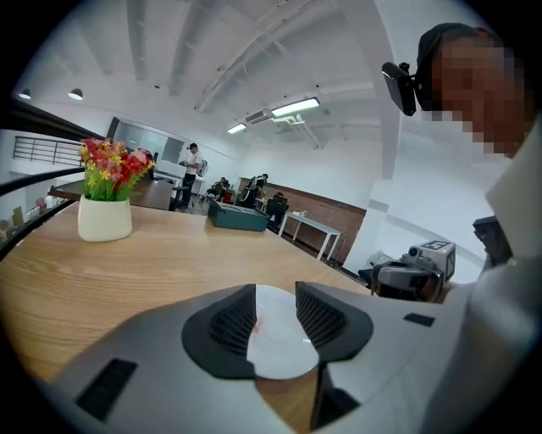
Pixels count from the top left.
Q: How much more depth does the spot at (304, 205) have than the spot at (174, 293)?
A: The spot at (304, 205) is farther by 3.4 metres.
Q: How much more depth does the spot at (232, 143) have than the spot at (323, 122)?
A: The spot at (232, 143) is farther by 2.6 metres.
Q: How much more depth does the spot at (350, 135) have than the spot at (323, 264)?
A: The spot at (350, 135) is farther by 2.1 metres.
